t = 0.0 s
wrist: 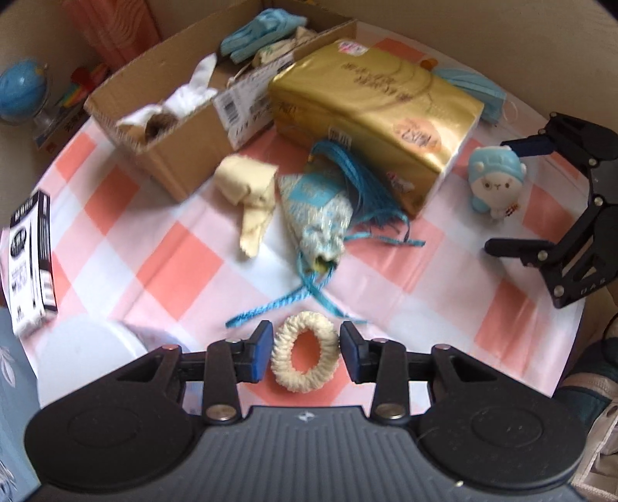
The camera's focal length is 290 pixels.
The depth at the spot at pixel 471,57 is 9.9 inches.
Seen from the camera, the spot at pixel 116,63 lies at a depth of 20.4 inches.
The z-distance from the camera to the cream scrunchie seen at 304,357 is 6.8 inches.
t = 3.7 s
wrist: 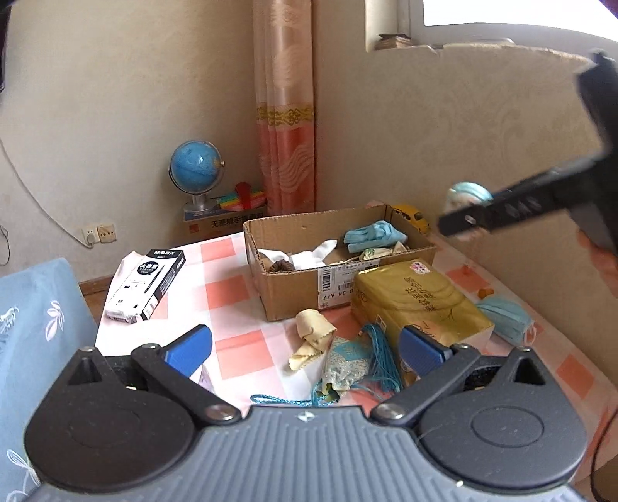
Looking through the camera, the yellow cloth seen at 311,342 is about 11.2 inches away.
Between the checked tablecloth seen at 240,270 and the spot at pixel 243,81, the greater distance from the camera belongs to the spot at pixel 243,81.
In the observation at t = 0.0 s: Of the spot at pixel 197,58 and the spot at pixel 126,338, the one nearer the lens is the spot at pixel 126,338.
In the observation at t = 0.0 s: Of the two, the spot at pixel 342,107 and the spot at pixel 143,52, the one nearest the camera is the spot at pixel 342,107.
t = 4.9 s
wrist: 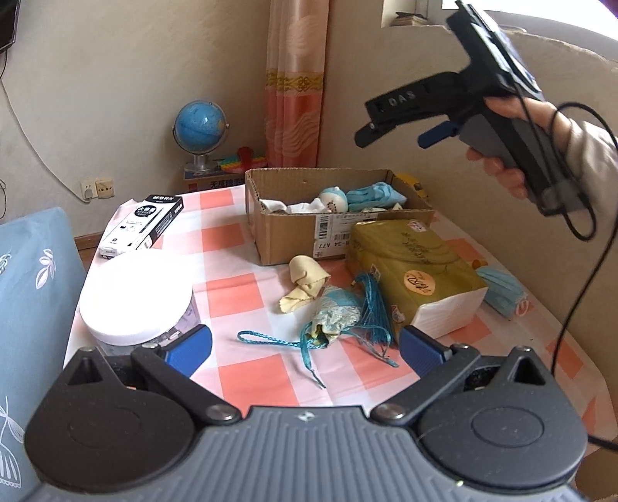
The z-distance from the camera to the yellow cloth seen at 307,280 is 11.3 inches.
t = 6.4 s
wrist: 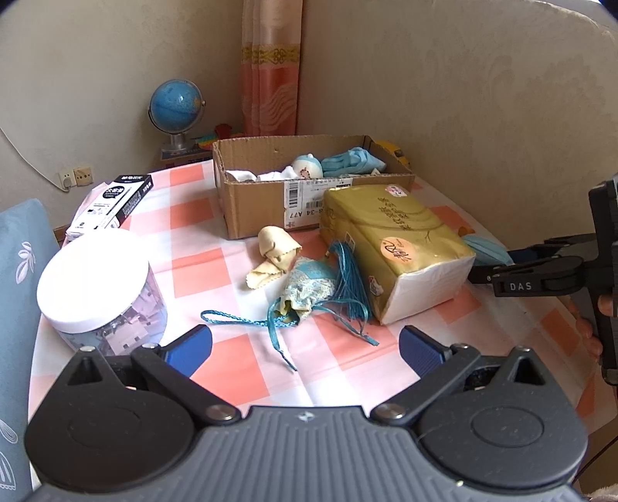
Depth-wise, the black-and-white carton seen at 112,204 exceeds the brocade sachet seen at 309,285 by 3.3 inches.
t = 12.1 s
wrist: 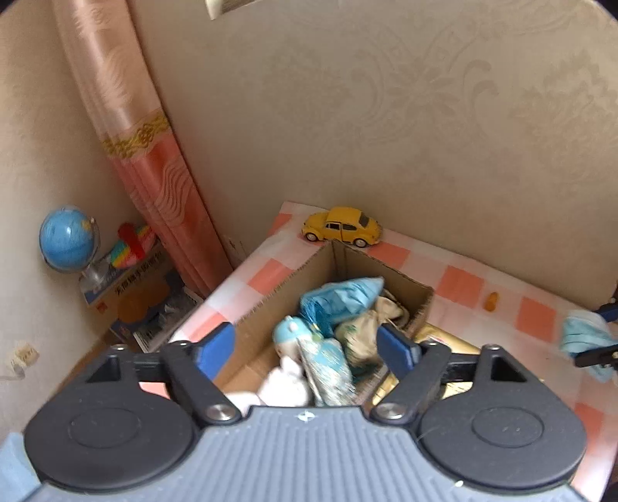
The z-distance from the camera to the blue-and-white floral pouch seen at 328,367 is 9.6 inches.
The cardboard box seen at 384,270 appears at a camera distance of 11.5 inches.
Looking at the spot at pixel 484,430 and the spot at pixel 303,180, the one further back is the spot at pixel 303,180.
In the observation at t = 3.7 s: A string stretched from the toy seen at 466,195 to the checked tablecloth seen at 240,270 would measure 12.6 inches.
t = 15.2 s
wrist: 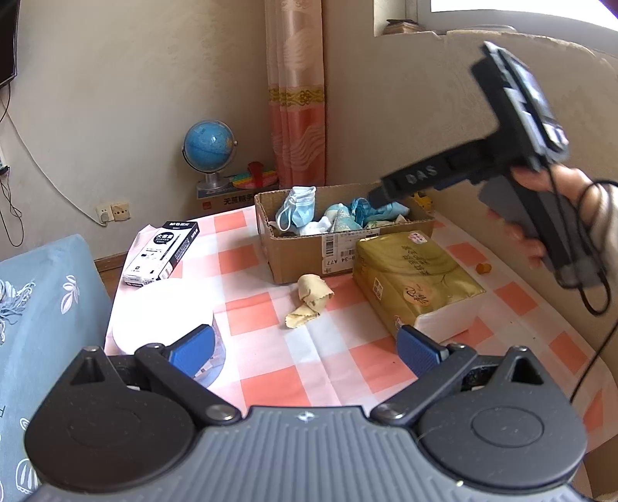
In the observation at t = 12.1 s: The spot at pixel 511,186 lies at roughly 10.2 inches from the camera.
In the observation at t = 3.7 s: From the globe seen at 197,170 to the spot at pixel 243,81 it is 18.1 inches.
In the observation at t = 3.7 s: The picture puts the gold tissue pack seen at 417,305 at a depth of 10.2 inches.
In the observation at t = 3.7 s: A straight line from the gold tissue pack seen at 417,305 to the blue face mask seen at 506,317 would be 4.9 inches long.
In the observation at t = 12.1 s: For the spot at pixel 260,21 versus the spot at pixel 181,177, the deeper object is the spot at pixel 181,177.
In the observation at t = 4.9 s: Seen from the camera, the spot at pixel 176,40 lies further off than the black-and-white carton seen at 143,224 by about 18.4 inches.
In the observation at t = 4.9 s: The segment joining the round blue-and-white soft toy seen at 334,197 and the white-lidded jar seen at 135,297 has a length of 11.4 inches.
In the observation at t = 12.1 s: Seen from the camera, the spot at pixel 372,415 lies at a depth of 2.4 inches.
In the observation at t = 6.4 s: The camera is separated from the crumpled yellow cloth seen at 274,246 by 10.4 inches.
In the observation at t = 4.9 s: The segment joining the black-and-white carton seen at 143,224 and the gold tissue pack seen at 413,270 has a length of 13.7 inches.
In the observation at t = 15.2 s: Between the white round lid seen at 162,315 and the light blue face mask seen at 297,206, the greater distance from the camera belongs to the light blue face mask.
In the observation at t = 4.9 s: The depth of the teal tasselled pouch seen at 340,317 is 10.1 inches.
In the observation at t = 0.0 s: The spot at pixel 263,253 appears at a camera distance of 7.7 inches.
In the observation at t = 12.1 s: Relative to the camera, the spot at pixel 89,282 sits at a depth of 30.9 inches.
